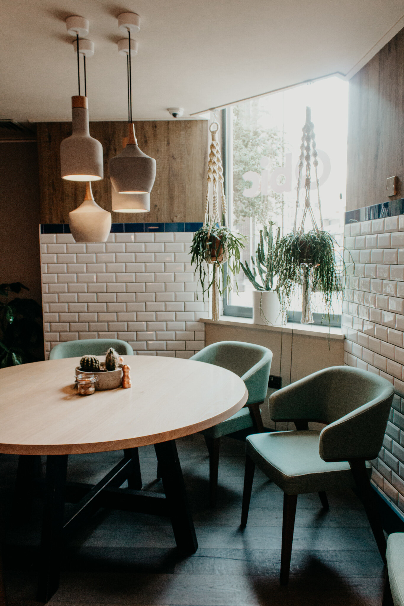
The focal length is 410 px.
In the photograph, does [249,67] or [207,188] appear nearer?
[249,67]

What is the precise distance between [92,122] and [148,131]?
47cm

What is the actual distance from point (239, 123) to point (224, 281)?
51.3 inches

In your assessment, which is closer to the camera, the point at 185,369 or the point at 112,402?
the point at 112,402

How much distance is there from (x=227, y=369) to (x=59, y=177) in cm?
215

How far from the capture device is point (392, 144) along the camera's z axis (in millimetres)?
2066

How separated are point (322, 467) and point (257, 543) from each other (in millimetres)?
574

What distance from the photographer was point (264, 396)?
96.0 inches

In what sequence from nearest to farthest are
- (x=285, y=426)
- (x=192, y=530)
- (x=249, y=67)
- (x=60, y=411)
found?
(x=60, y=411)
(x=192, y=530)
(x=249, y=67)
(x=285, y=426)

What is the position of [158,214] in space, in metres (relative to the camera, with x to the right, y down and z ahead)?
(-0.36, -0.73, 3.42)

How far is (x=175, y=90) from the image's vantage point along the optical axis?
2.79 metres

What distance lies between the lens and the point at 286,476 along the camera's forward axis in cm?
172

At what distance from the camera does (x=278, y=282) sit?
2777mm

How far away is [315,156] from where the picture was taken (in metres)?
2.66

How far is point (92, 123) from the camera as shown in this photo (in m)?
3.40

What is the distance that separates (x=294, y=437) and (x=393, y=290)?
888mm

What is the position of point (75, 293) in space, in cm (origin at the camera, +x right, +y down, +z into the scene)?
(-108, -8, 352)

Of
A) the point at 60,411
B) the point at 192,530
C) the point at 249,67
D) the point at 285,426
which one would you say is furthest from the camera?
the point at 285,426

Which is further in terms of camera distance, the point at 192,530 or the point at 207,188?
the point at 207,188

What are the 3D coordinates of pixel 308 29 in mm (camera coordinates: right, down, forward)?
(524, -1352, 2041)

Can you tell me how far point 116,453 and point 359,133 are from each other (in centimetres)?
267

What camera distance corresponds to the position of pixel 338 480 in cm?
177

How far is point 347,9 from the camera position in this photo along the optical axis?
187 cm
